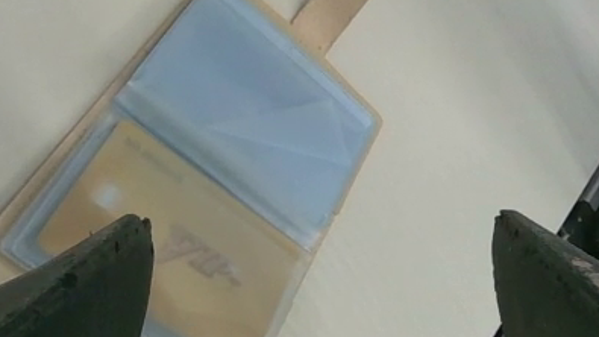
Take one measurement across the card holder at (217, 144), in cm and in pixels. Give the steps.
Actual size ≈ 9.9 cm
Edge pixels: (121, 75), (331, 220)
Apparent size = sqrt((331 - 121)^2 + (220 - 75)^2) = 255 px
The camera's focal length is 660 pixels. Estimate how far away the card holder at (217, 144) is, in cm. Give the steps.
Distance = focal length * actual size / apparent size = 660 * 9.9 / 255 = 25.6 cm
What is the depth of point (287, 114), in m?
0.268
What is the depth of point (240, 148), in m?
0.253
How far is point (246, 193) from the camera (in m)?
0.251
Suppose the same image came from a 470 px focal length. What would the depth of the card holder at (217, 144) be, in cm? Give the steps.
Distance = focal length * actual size / apparent size = 470 * 9.9 / 255 = 18.2 cm
